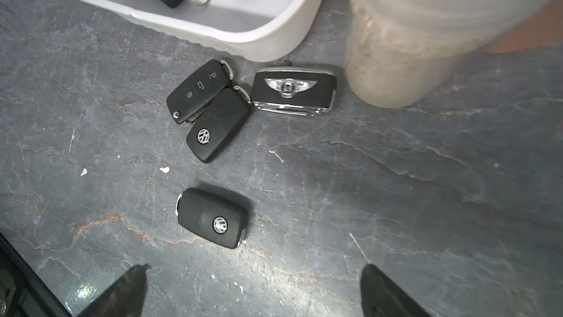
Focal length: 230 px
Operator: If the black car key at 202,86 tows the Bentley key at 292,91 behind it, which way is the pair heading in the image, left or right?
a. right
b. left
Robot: b
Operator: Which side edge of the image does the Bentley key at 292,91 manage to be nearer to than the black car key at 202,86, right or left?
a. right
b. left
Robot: a
